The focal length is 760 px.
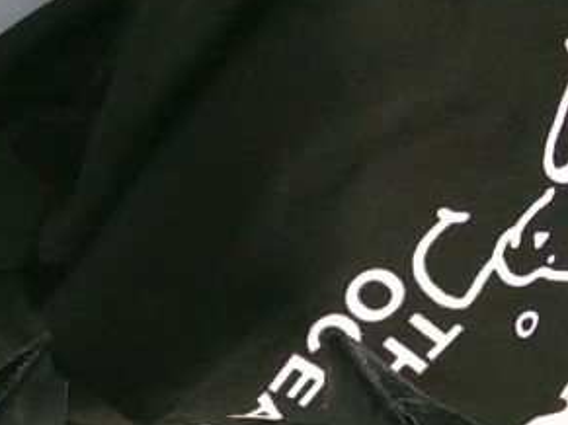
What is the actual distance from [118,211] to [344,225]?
43 millimetres

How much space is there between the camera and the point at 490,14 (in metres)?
0.142

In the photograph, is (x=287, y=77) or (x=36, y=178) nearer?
(x=287, y=77)

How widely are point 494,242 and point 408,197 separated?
0.081ft

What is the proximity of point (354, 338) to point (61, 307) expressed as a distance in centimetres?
6.1

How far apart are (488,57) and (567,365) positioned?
0.279 feet

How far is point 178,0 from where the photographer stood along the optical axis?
123 millimetres

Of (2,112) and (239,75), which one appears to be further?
(2,112)

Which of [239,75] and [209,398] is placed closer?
[239,75]

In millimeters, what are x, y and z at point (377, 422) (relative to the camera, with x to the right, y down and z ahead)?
(13, 30, 108)

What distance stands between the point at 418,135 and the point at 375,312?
0.127ft

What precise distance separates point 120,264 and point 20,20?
0.055 m

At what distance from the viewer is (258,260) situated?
0.144m

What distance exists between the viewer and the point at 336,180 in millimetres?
144

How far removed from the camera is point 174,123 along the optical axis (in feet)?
0.441

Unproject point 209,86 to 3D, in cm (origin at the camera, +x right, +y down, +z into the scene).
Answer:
(-1.3, -2.1, 13.2)

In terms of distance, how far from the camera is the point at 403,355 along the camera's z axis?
170 millimetres

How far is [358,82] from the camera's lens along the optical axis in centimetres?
13.6

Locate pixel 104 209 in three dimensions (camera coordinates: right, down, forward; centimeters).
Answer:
(-3.4, -0.1, 14.1)

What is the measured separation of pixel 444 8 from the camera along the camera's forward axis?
0.137 m

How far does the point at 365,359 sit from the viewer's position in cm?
13.2
